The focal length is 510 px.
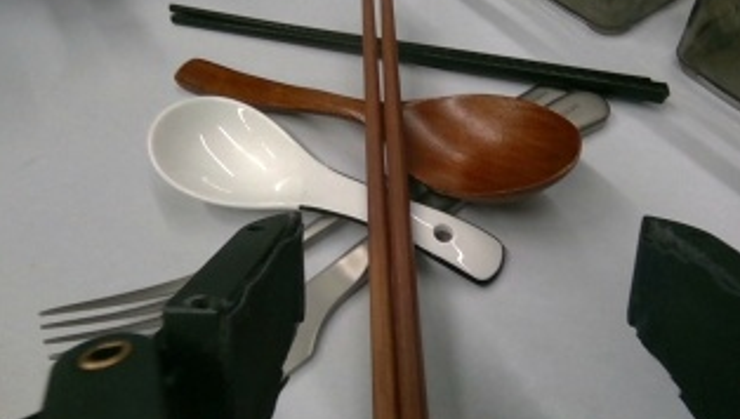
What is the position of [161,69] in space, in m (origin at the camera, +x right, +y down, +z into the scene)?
(-0.100, -0.068, 0.256)

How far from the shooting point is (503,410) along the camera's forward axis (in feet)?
0.449

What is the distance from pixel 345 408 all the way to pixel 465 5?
187mm

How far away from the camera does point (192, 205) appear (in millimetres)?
201

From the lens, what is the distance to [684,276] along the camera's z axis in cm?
7.7

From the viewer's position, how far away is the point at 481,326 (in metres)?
0.152

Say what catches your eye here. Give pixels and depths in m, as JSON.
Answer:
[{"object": "brown chopsticks", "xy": [390, 267], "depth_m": 0.149}]

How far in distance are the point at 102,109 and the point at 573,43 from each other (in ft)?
0.701

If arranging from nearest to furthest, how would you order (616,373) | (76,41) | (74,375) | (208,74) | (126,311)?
(74,375) → (616,373) → (126,311) → (208,74) → (76,41)

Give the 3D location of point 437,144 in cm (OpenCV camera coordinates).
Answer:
(2.3, -2.2, 17.1)

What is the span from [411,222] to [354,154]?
0.176 feet

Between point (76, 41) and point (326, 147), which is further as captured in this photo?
point (76, 41)

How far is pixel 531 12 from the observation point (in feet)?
0.746

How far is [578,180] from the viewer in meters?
0.174

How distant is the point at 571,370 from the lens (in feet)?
0.455

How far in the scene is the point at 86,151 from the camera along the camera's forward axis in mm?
232

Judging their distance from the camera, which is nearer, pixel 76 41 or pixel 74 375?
pixel 74 375

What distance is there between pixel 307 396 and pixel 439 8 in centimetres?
18.4
